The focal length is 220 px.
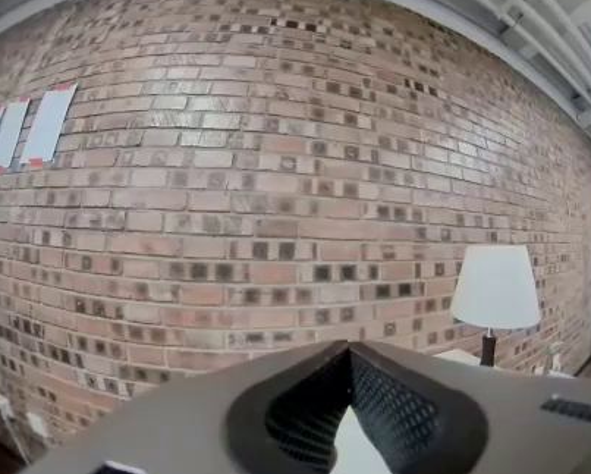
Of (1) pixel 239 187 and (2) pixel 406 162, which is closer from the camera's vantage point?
(1) pixel 239 187

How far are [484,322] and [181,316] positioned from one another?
2.351 feet

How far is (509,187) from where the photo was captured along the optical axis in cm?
69.4

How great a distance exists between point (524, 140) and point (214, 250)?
1.529 metres

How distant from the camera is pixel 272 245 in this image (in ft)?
1.924

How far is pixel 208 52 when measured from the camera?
0.598 meters

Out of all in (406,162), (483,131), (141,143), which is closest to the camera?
(141,143)

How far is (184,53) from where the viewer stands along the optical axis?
0.590m

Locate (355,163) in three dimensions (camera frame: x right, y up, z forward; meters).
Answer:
(0.177, 0.222, 0.624)

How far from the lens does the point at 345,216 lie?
2.003 feet

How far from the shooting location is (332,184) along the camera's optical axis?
61.3cm

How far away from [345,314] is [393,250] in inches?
9.50

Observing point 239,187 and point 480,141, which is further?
point 480,141

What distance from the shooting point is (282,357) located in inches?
3.39

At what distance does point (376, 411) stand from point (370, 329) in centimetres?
59.2

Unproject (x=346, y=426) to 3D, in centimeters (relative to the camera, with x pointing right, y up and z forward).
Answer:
(8.4, -36.9, 34.3)

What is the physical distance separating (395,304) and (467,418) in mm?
649

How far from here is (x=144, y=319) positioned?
0.537 meters

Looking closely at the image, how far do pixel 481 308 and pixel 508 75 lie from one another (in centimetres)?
152.4

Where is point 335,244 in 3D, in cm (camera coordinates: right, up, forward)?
(10.9, -2.1, 60.3)

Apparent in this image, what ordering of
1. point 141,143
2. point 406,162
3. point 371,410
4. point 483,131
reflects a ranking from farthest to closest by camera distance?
1. point 483,131
2. point 406,162
3. point 141,143
4. point 371,410

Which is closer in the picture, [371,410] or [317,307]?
[371,410]

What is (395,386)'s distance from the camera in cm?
6.1
